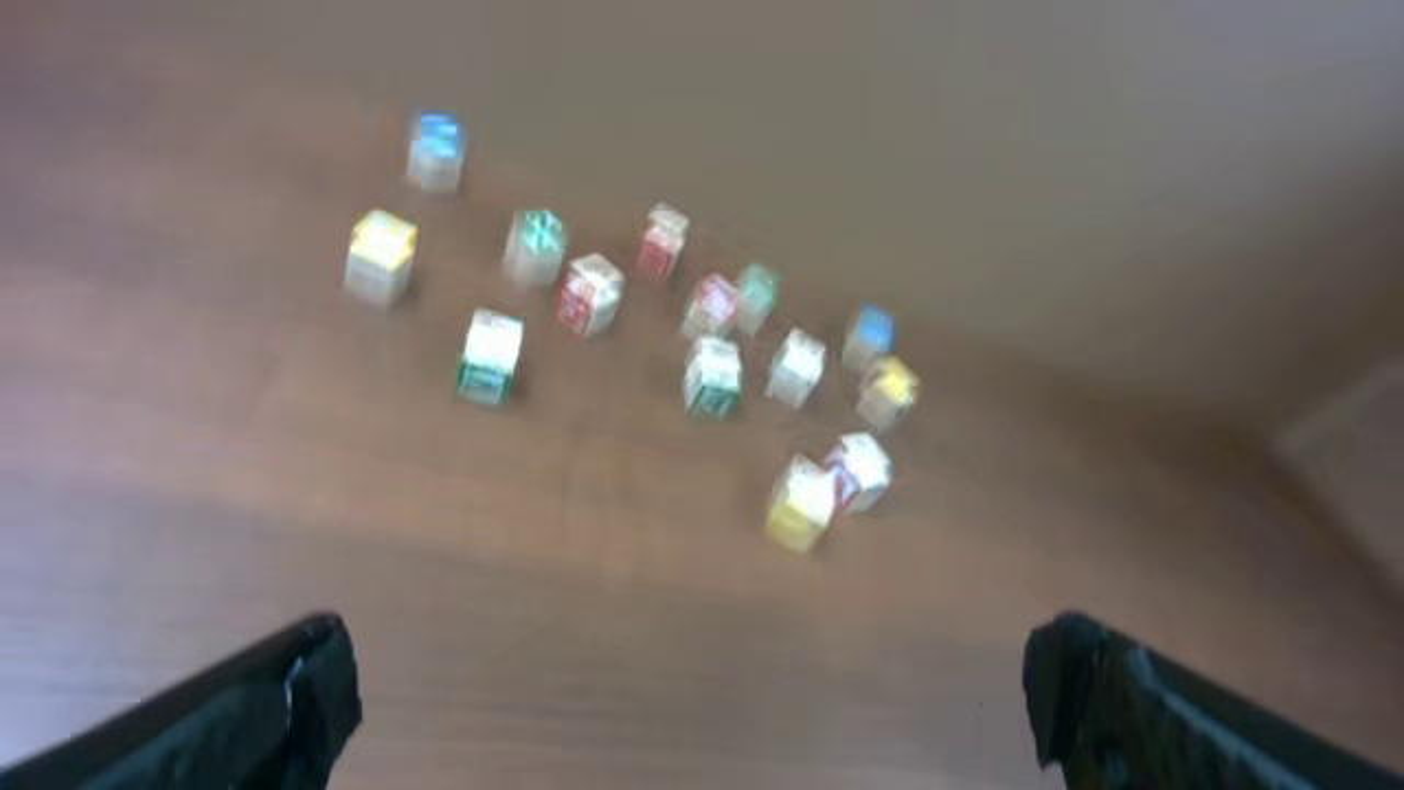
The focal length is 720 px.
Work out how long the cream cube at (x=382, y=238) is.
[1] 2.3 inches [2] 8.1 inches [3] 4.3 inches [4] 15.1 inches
[1] 2.3 inches
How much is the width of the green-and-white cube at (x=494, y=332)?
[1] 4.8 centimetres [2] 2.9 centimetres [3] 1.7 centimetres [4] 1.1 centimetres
[2] 2.9 centimetres
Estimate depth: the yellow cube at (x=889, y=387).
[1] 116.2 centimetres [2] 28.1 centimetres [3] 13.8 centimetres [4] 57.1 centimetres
[4] 57.1 centimetres
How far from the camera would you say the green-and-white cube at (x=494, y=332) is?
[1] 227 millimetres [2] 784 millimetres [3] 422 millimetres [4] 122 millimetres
[3] 422 millimetres
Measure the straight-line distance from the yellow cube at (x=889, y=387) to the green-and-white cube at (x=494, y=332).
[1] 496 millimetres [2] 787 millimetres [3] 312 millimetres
[3] 312 millimetres
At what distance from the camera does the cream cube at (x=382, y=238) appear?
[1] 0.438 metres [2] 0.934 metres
[1] 0.438 metres
